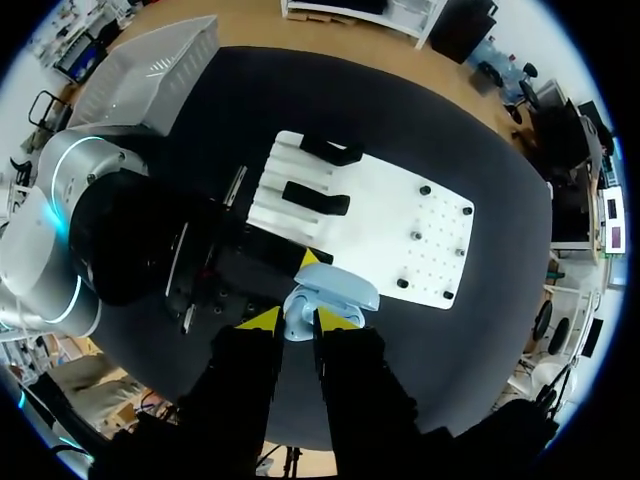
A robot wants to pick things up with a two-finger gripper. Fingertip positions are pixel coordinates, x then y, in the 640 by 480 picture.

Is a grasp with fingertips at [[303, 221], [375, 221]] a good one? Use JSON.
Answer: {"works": false, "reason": "slips"}

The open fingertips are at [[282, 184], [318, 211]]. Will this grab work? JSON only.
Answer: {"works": false, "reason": "finger_hits_object"}

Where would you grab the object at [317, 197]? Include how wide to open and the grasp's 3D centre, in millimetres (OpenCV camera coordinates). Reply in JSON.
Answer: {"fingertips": [[312, 178], [316, 226]], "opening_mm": 54, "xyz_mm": [9, -35, 232]}

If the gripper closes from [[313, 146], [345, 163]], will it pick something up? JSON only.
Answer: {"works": false, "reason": "too_narrow"}

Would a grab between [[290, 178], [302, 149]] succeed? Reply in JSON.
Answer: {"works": false, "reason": "finger_hits_object"}

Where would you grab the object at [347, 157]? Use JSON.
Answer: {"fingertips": [[325, 170], [333, 139]]}

